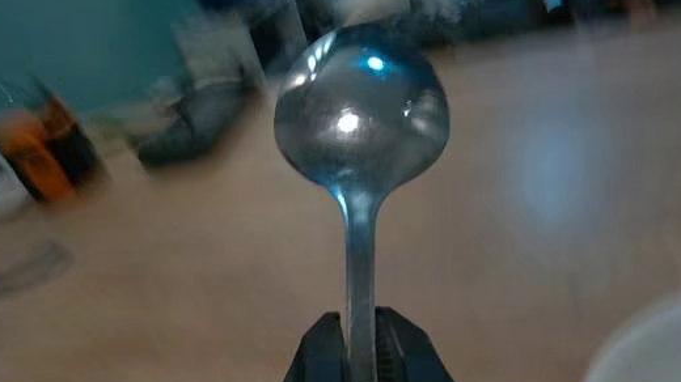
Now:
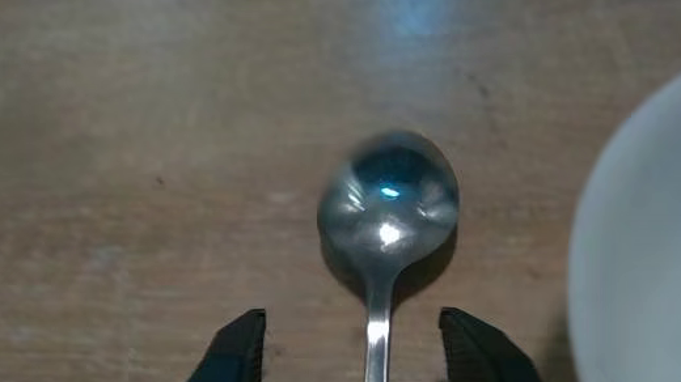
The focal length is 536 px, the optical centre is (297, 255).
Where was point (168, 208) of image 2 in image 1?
hidden
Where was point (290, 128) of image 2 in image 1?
hidden
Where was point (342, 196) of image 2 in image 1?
out of view
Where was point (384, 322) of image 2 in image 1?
out of view
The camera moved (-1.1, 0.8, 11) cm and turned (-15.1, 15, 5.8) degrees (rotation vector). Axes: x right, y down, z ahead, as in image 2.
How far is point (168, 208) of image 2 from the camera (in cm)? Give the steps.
Same point in image 1: hidden, so can't triangulate
Depth by eye ≈ 16.8 cm
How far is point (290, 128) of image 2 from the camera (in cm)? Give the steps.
Same point in image 1: hidden, so can't triangulate
Depth by eye ≈ 17.7 cm
